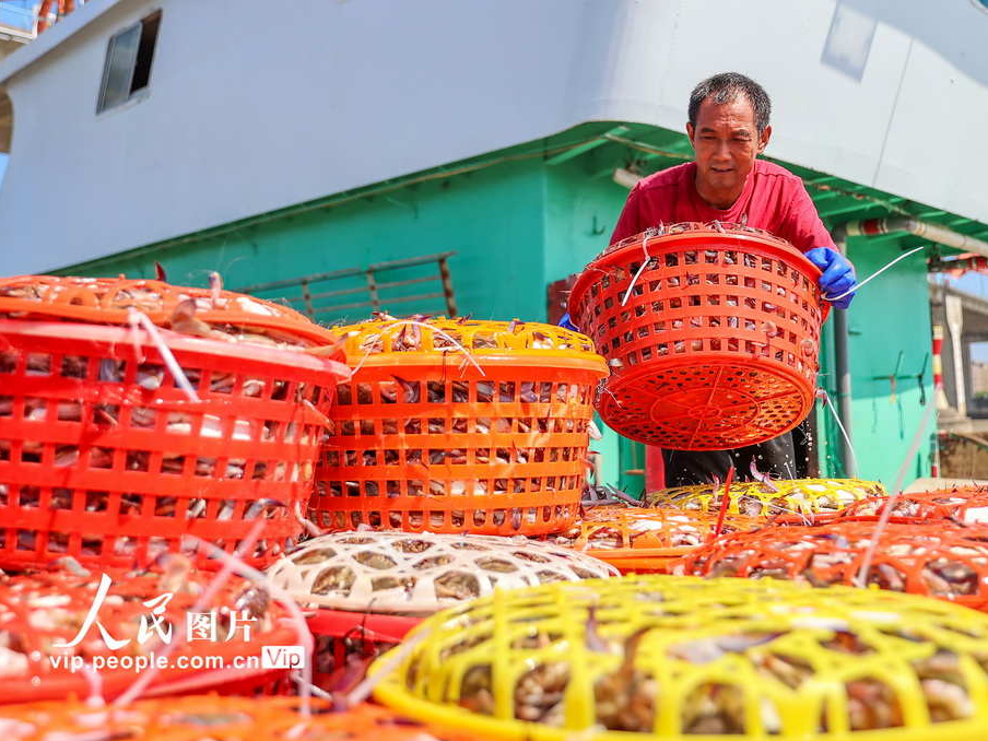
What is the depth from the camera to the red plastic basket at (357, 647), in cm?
102.9
